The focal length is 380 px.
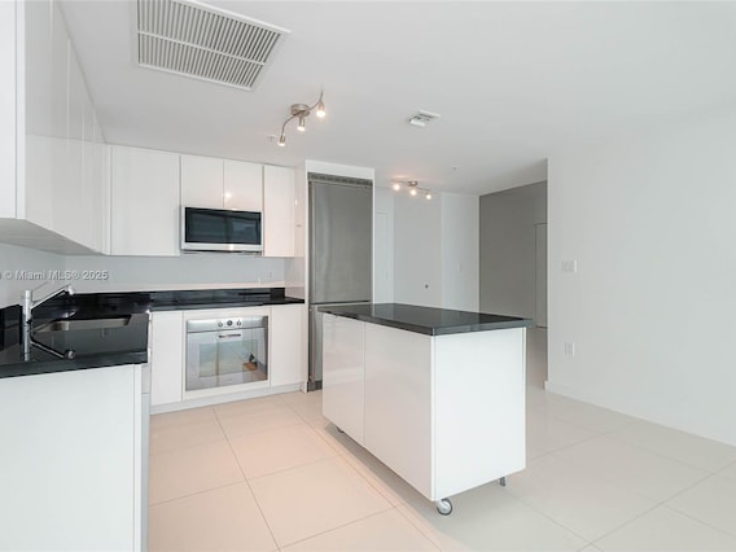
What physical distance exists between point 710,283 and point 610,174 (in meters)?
1.11

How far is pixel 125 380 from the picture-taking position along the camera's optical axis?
1.27 meters

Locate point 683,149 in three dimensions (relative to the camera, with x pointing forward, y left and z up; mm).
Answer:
(2874, -2304, 924)

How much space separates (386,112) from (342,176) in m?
1.38

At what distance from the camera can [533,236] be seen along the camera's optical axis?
6779 mm

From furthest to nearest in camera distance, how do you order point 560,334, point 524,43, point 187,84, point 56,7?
point 560,334 > point 187,84 > point 524,43 > point 56,7

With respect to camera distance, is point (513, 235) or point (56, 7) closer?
point (56, 7)

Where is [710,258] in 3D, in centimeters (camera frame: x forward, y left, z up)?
(274, -238, 12)

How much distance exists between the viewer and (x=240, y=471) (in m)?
2.22

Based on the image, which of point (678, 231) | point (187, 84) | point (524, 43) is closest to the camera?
point (524, 43)

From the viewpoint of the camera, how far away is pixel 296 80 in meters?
2.16

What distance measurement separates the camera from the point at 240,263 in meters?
4.08

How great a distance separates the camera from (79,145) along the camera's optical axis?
191cm

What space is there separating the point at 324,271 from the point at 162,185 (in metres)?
1.66

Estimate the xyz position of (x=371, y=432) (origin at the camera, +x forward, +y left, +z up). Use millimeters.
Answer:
(2222, -16, -907)

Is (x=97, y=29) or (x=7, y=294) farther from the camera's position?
(x=7, y=294)

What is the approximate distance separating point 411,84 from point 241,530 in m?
2.47

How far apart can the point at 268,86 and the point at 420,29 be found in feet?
3.10

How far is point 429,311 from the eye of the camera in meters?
2.35

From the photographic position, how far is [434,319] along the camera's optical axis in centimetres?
201

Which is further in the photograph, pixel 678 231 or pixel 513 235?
pixel 513 235

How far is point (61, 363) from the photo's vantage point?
44.9 inches

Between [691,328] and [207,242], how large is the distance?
3.91m
